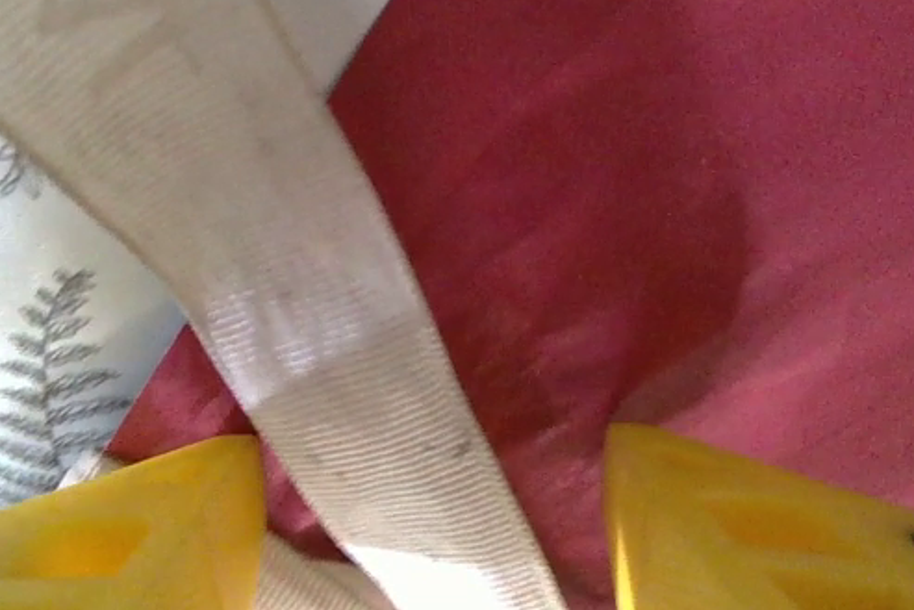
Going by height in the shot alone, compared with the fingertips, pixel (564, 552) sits lower.
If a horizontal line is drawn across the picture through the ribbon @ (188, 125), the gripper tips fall below it.
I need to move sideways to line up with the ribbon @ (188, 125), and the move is 2.5 cm left.
